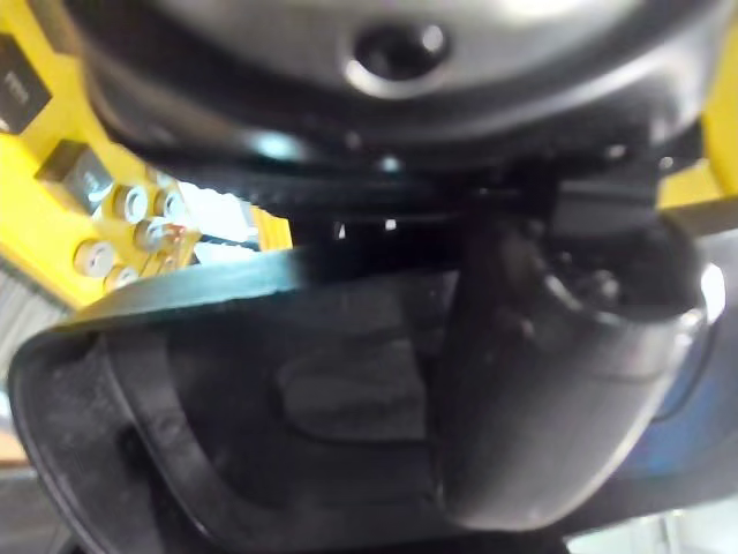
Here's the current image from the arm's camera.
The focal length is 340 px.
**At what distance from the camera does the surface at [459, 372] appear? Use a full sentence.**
The surface at [459, 372] has a depth from the camera of 6.3 cm.

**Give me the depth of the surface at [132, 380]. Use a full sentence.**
From where the picture was taken, the surface at [132, 380] is about 11.6 cm away.

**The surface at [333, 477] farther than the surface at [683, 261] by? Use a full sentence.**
The depth gap between the surface at [683, 261] and the farther surface at [333, 477] is 9.1 cm.

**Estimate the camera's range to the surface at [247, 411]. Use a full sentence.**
Looking through the camera, the surface at [247, 411] is about 12.7 cm away.

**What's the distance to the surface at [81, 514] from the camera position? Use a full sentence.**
In this image, the depth of the surface at [81, 514] is roughly 9.8 cm.

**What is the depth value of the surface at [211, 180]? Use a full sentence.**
The z-distance from the camera to the surface at [211, 180] is 6.4 cm.

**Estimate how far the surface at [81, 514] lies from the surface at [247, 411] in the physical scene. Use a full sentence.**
The segment joining the surface at [247, 411] and the surface at [81, 514] has a length of 5.1 cm.

